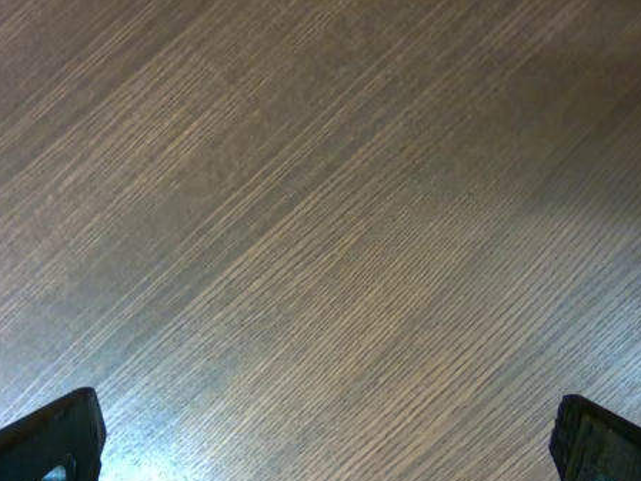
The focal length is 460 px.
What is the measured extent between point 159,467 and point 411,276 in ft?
0.558

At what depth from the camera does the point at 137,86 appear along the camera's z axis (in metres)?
0.266

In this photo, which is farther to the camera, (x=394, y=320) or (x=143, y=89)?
(x=143, y=89)

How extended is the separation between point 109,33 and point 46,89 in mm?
48

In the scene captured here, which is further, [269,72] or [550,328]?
[269,72]

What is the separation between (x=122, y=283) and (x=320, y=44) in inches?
6.78

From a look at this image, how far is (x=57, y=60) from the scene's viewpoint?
0.889ft

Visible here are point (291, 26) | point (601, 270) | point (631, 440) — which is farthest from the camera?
point (291, 26)

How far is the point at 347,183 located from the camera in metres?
0.251

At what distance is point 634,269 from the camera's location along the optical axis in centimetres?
23.5

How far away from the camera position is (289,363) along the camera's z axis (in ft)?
0.812

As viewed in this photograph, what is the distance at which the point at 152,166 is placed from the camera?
0.262 meters

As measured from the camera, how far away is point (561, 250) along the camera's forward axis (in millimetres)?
239

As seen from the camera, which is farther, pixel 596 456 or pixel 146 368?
pixel 146 368

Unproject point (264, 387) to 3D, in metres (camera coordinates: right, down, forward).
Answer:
(-0.030, 0.078, 0.248)

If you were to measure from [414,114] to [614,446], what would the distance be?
205 mm

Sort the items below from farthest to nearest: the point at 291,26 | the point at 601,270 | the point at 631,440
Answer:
the point at 291,26 > the point at 601,270 > the point at 631,440

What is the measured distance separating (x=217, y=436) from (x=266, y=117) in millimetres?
175

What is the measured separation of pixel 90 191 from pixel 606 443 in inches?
10.46

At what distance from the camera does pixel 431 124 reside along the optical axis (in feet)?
0.819

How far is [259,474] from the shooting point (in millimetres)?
245

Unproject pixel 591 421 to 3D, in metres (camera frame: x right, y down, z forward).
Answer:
(0.048, 0.032, 0.080)

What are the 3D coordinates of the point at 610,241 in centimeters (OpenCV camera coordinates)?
(15.2, 0.1, 23.7)
